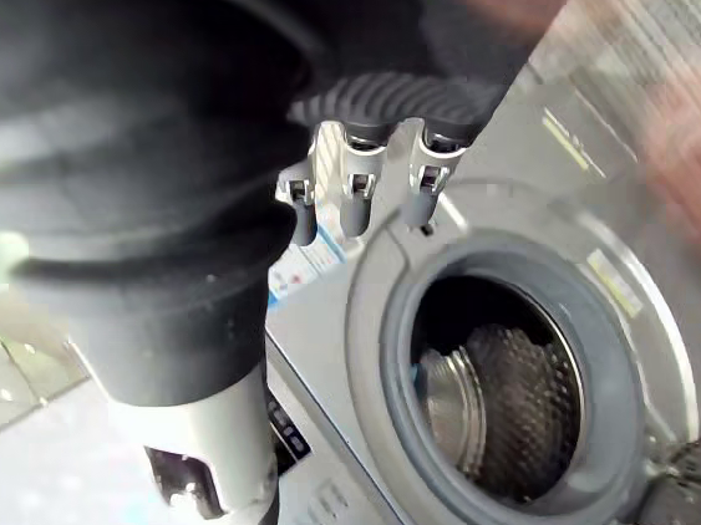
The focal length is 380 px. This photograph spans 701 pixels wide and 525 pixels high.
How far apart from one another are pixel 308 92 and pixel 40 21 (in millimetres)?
37

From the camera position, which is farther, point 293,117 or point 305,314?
point 305,314

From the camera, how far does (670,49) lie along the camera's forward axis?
0.526 m

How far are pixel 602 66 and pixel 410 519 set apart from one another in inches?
26.65

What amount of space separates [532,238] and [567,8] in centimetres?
37.8

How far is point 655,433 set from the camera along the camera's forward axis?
44.3 centimetres

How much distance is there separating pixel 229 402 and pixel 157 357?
0.016 m

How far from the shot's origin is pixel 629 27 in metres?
0.550

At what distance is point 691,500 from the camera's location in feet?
1.193

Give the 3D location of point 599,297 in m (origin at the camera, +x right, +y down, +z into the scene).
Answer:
(0.326, 0.047, 0.504)

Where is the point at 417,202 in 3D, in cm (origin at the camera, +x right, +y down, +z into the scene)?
(3.1, -2.8, 17.8)

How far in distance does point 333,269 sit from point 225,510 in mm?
322

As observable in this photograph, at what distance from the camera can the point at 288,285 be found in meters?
0.366

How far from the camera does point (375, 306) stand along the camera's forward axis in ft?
1.285

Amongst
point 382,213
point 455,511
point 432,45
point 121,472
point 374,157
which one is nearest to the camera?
point 432,45

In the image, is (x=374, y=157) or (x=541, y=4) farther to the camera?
(x=374, y=157)

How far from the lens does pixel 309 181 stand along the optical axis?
0.160 meters

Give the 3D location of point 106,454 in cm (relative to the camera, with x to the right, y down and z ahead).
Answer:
(-19.1, 15.1, 28.0)

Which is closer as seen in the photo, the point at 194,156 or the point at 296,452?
the point at 194,156

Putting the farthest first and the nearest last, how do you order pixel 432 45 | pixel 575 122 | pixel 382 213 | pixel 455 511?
pixel 575 122, pixel 382 213, pixel 455 511, pixel 432 45

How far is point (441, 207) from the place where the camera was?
1.555ft

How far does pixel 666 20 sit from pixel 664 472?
56.3 centimetres

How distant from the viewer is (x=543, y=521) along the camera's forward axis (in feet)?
1.210
